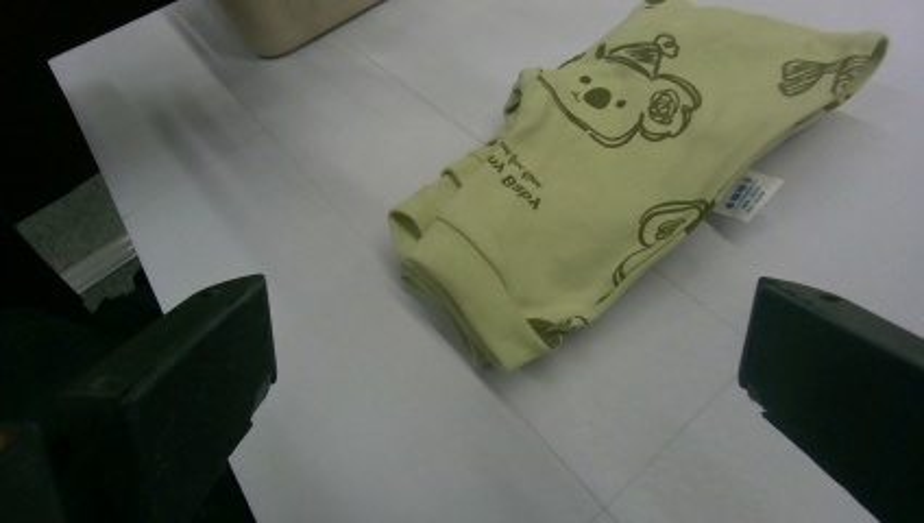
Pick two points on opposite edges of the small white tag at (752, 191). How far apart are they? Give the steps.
Physical span: about 2.5 cm
Endpoints: (730, 216), (766, 176)
Span in pixels = sqrt((766 - 730)^2 + (216 - 176)^2) = 54 px
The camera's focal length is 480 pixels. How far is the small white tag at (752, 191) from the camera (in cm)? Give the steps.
Distance = focal length * physical span / span in pixels = 480 * 2.5 / 54 = 22.2 cm
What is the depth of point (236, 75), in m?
0.37
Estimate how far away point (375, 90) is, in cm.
32.8
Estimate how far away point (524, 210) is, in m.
0.21
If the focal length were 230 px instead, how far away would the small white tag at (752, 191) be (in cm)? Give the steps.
Distance = focal length * physical span / span in pixels = 230 * 2.5 / 54 = 10.6 cm
